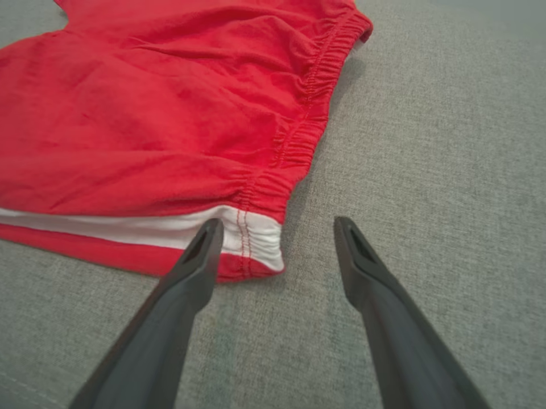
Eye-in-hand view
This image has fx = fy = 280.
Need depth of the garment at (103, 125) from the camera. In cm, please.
15.3 centimetres
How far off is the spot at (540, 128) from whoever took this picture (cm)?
16.9 centimetres
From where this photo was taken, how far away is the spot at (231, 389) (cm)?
10.5 centimetres
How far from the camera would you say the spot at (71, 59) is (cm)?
17.5 centimetres
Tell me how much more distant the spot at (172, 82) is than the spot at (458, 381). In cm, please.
10.6 centimetres
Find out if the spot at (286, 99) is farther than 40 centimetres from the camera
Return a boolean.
False
